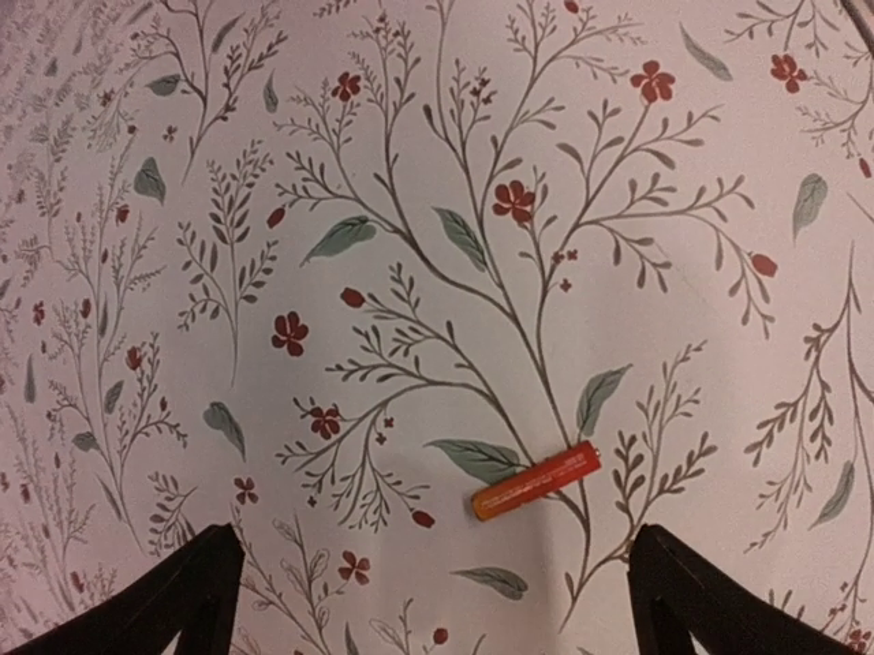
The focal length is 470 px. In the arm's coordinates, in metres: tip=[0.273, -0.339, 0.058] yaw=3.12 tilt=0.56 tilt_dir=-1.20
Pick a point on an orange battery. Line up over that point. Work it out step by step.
Orange battery: pixel (544, 478)
Going straight down, the gripper lands at: (472, 497)
Offset right in the image ~ 0.023 m
Offset up in the image ~ 0.007 m
Image right, in the arm's axes = (cos(yaw), sin(yaw)) = (cos(3.12), sin(3.12)) = (-1.000, 0.022)
Image up, in the arm's axes = (-sin(yaw), cos(yaw)) = (-0.022, -1.000)
Move = offset right * image right + offset up * image up = 0.023 * (-1.000, 0.022) + 0.007 * (-0.022, -1.000) = (-0.023, -0.006) m
Target = tip + move = (0.273, -0.339) + (-0.023, -0.006) = (0.250, -0.345) m
Distance to move = sqrt((-0.023)**2 + (-0.006)**2) = 0.024 m
Lined up before the move (within 0.02 m)? 0.024 >= 0.02, so no
